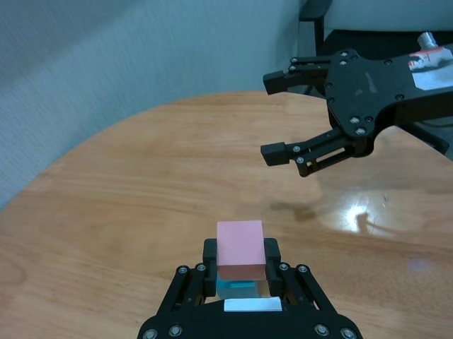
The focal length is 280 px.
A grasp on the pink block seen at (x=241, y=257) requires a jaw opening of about 1.1 in.
